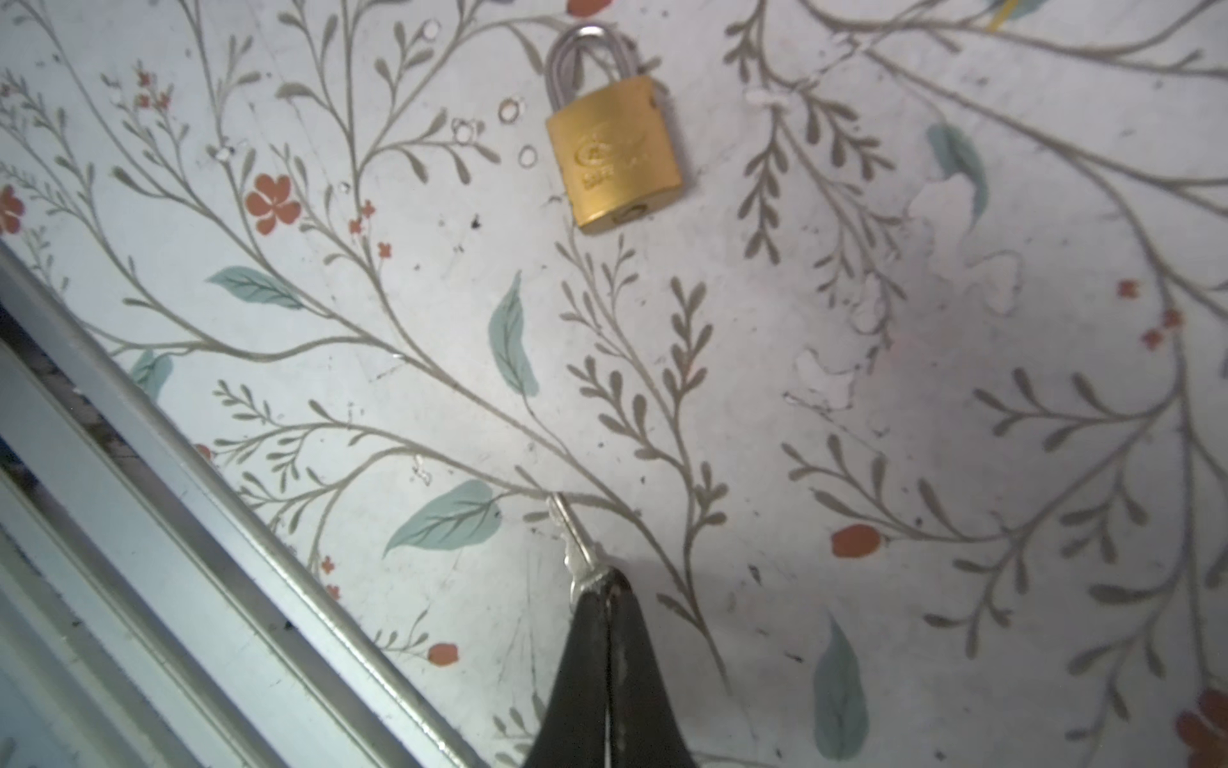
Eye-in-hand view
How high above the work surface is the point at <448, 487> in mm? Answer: 0
